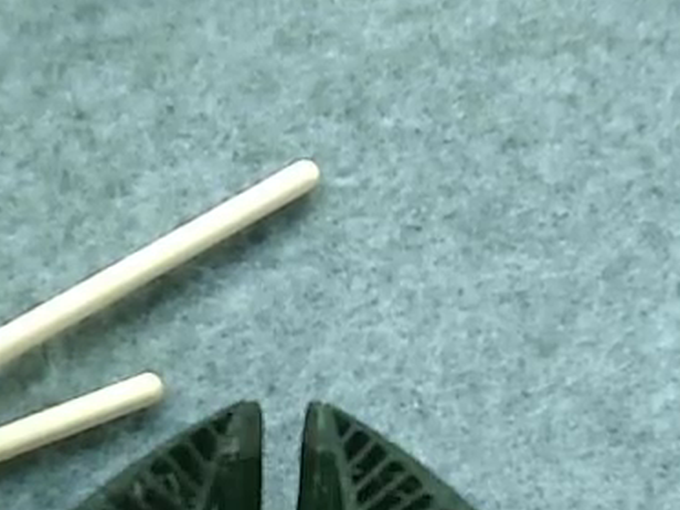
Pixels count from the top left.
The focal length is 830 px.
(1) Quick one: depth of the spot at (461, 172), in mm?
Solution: Roughly 231 millimetres from the viewpoint.
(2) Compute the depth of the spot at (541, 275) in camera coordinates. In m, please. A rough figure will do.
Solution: That's 0.23 metres.
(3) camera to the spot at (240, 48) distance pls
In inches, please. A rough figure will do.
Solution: 9 inches, roughly.
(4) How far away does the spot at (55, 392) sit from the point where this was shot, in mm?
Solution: The camera is 209 millimetres from the spot at (55, 392).
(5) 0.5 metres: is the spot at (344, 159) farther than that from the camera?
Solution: No.
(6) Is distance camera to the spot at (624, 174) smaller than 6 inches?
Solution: No.
